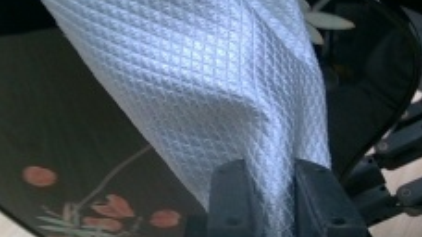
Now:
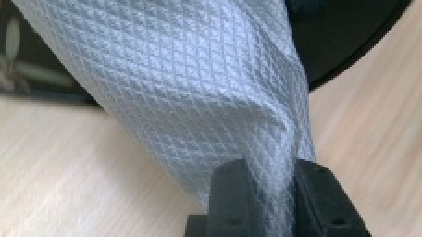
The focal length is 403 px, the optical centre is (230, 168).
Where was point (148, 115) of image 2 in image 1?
moved
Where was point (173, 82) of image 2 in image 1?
moved
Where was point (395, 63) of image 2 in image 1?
hidden
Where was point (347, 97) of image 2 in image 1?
out of view
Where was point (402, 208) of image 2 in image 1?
out of view
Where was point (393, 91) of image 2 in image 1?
out of view
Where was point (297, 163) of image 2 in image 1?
on the gripper
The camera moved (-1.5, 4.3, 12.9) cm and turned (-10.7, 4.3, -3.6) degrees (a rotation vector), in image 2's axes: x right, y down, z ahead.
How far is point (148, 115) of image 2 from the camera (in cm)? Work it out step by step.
Match in image 1: it moved, so can't triangulate
Depth ~ 9.7 cm
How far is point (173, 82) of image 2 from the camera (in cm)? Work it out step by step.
Match in image 1: it moved, so can't triangulate
Depth ~ 9.0 cm
